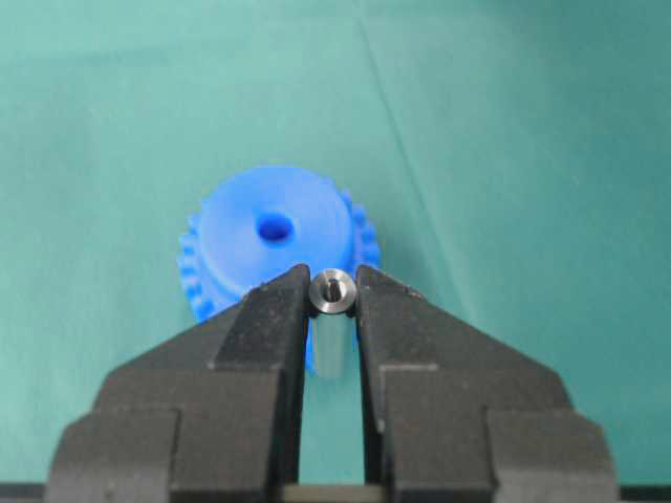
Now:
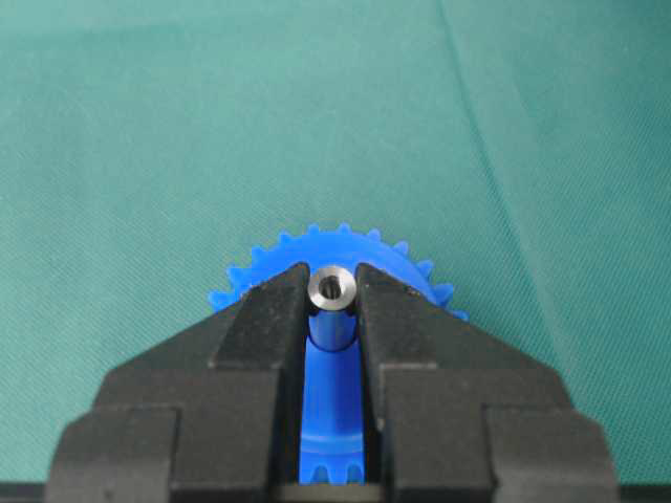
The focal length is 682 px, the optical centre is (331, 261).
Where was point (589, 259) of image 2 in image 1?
[474, 199]
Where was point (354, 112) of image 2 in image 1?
[297, 105]
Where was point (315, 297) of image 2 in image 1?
moved
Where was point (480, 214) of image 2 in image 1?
[393, 172]
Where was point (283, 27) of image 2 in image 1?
[242, 47]
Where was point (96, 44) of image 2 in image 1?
[97, 64]
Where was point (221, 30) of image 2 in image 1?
[194, 51]
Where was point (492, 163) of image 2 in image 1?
[402, 137]
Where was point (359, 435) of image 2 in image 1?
hidden
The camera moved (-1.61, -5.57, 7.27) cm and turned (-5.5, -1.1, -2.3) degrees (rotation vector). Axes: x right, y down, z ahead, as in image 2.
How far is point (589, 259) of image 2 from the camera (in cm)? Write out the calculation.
Match in image 1: (474, 199)
Lens distortion: small
Without the rotation = (474, 199) rotated by (5.5, 1.1, 2.3) degrees = (493, 138)
Shift in y = 138 - 259 = -121 px
Pixels from centre = 138 - 261 = -123 px
Depth = (focal length · move down - pixels from centre · move ahead) / shift = (682 · (-5.57) - (-123) · 7.27) / (-121) = (-3798.74 - (-894.21)) / (-121) = -2904.53 / (-121) = 24.0 cm
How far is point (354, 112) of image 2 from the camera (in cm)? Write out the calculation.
Match in image 1: (297, 105)
Lens distortion: small
Without the rotation = (297, 105) rotated by (5.5, 1.1, 2.3) degrees = (317, 33)
Shift in y = 33 - 112 = -79 px
Pixels from centre = 33 - 261 = -228 px
Depth = (focal length · move down - pixels from centre · move ahead) / shift = (682 · (-5.57) - (-228) · 7.27) / (-79) = (-3798.74 - (-1657.56)) / (-79) = -2141.18 / (-79) = 27.1 cm
